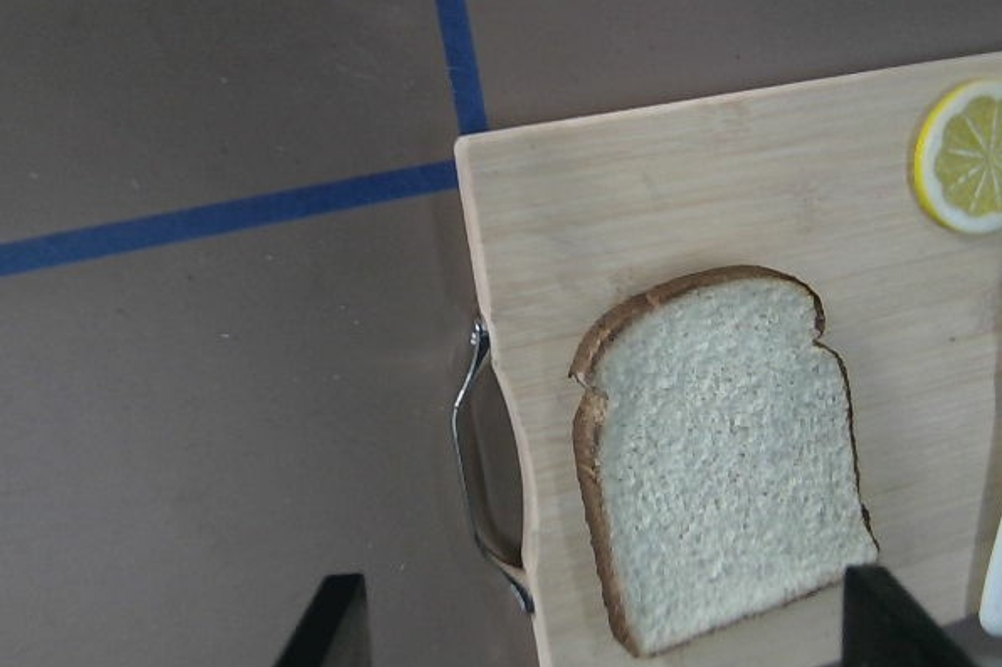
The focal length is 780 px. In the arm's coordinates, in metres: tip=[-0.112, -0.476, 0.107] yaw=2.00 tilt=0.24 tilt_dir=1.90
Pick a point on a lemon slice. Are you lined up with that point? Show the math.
Lemon slice: pixel (979, 155)
Going straight down, the gripper lands at: (492, 421)
Error right in the picture ~ 0.187 m
Error up in the picture ~ 0.093 m
Picture right, in the arm's axes = (cos(yaw), sin(yaw)) = (cos(2.00), sin(2.00)) = (-0.416, 0.909)
Picture up, in the arm's axes = (-sin(yaw), cos(yaw)) = (-0.909, -0.416)
Move = error right * picture right + error up * picture up = 0.187 * (-0.416, 0.909) + 0.093 * (-0.909, -0.416) = (-0.162, 0.131) m
Goal = tip + move = (-0.112, -0.476) + (-0.162, 0.131) = (-0.274, -0.345) m
Distance to move = sqrt((-0.162)**2 + 0.131**2) = 0.208 m
Lined up (within 0.02 m)? 0.208 >= 0.02, so no
